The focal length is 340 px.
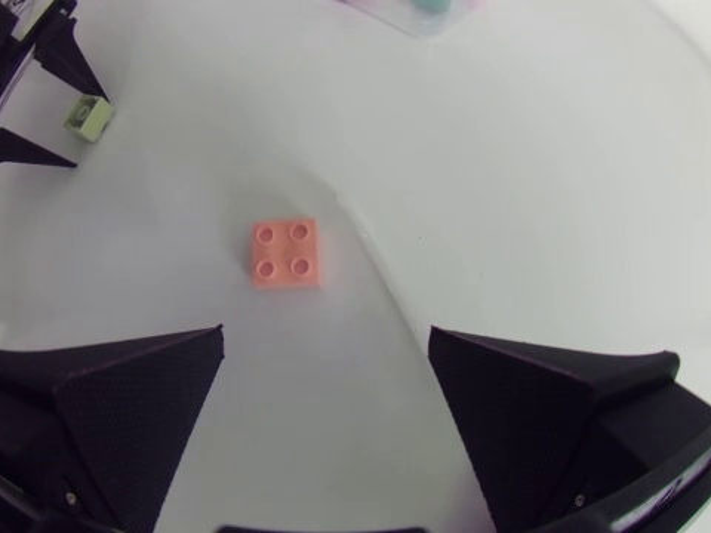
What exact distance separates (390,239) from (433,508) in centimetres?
15.2

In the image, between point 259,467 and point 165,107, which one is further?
point 165,107

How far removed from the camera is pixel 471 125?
185mm

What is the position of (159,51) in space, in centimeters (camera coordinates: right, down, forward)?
(-16.4, -18.2, 20.6)

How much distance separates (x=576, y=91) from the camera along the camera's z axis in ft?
0.629

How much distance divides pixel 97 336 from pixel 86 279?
40mm

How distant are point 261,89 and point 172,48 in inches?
4.39

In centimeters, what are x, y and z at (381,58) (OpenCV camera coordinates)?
(2.0, -13.9, 19.6)

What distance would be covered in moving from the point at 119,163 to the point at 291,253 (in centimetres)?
15.0

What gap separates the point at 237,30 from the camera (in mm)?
206

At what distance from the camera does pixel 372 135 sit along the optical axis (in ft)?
0.605

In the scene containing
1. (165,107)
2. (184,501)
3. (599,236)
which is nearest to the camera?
(184,501)

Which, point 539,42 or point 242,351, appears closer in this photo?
point 242,351

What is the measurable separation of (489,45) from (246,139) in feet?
0.627

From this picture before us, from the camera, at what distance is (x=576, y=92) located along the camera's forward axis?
191mm

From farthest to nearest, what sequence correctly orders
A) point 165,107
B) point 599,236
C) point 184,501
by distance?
point 165,107, point 599,236, point 184,501

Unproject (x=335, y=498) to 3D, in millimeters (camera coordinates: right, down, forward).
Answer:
(-8, 124, 149)

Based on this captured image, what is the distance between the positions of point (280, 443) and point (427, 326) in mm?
97

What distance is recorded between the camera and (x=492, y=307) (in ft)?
0.545

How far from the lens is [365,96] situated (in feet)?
0.621

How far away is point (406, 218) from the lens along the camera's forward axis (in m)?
0.175

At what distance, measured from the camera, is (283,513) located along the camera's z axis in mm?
147

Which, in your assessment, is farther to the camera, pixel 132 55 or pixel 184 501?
pixel 132 55
